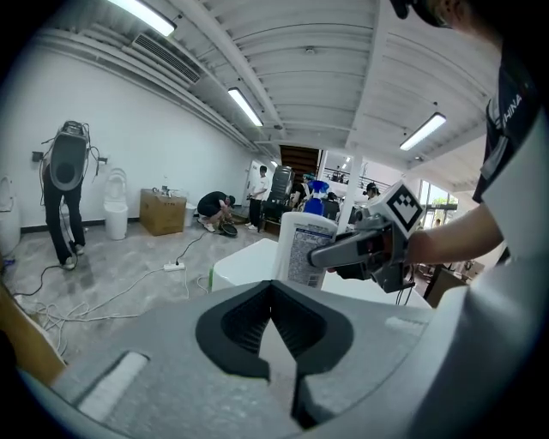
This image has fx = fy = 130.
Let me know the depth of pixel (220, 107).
The camera is 253.0 cm from pixel (220, 107).
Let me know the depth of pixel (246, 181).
The camera is 520.2 cm from pixel (246, 181).
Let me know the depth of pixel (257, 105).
The camera is 232.8 cm from pixel (257, 105).
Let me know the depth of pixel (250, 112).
The camera is 216.0 cm from pixel (250, 112).
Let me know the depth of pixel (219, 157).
The camera is 349.5 cm from pixel (219, 157).
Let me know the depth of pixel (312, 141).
The camera is 326.0 cm from pixel (312, 141).
